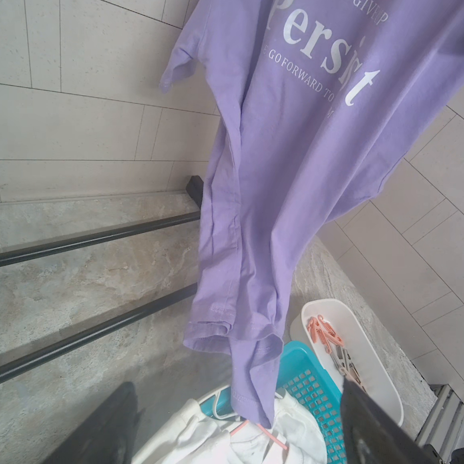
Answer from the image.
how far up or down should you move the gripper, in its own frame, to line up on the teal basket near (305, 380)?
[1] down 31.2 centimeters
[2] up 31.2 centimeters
1

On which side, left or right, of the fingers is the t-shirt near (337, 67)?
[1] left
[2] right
2

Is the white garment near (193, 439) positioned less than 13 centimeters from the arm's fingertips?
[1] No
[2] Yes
1

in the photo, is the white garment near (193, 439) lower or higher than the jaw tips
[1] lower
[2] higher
1

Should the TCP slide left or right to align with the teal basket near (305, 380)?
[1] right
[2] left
1

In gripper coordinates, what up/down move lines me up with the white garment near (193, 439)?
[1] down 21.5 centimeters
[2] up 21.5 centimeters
1

